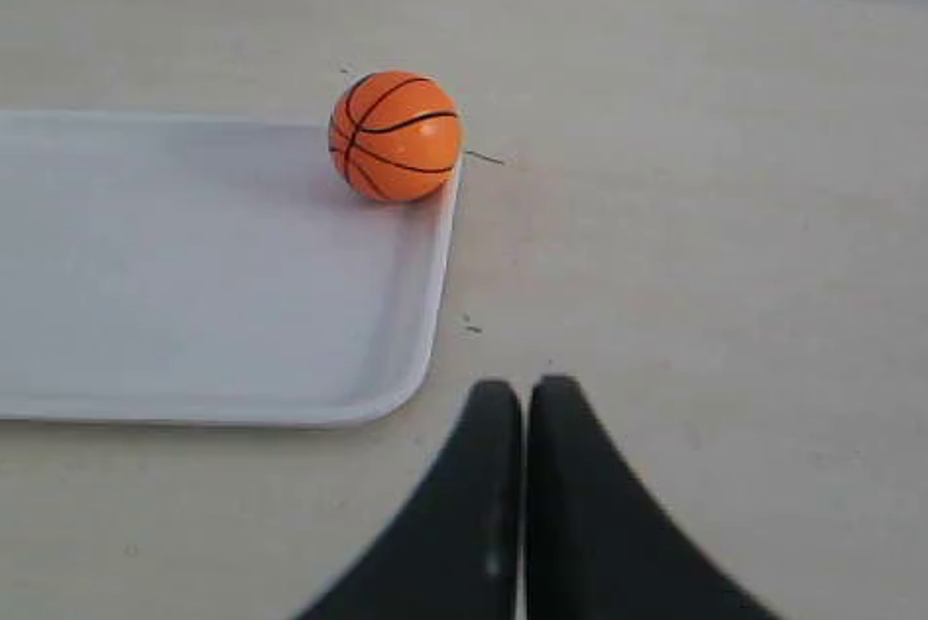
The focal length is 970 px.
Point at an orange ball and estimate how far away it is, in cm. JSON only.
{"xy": [396, 136], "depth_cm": 41.4}
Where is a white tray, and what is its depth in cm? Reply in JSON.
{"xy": [138, 292], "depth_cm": 40.0}
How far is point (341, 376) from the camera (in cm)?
36.3
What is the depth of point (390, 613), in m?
0.069
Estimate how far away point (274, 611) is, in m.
0.288
